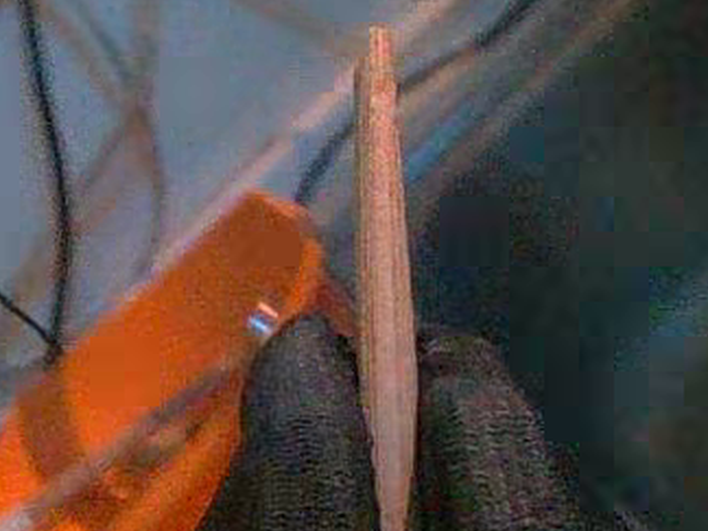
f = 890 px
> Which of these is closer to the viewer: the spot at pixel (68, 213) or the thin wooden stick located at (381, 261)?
The thin wooden stick located at (381, 261).
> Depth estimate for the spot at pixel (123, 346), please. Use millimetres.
About 382 mm.
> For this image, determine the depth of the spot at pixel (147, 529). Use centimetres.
About 23.5 cm.
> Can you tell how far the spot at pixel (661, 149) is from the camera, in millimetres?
About 441 mm.
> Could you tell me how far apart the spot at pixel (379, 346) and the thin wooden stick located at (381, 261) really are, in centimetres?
About 1.4 cm.
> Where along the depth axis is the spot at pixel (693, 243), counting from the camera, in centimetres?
About 45.4 cm.
